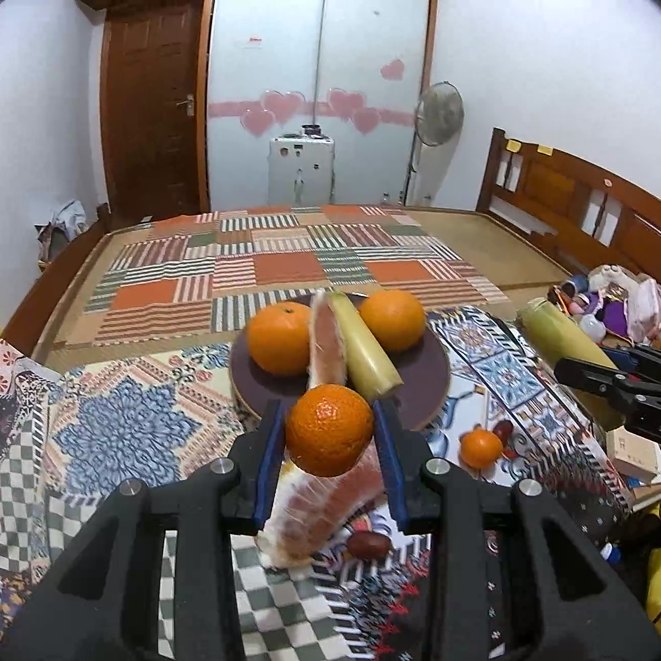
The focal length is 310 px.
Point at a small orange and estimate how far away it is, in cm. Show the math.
Pixel: (329, 425)
Edges: (292, 407), (362, 452)
Apparent span = √((362 − 292)² + (452 − 407)²) = 83 px
Physical span ≈ 3.0 cm
Depth = focal length × physical span ÷ apparent span = 310 × 3.0 ÷ 83 = 11.2 cm
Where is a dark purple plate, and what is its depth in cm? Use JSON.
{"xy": [422, 365], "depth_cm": 27.8}
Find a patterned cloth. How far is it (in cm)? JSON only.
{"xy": [185, 274], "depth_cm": 76.6}
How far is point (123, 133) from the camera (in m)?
1.715
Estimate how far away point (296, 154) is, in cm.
149.8
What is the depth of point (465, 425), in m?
0.242
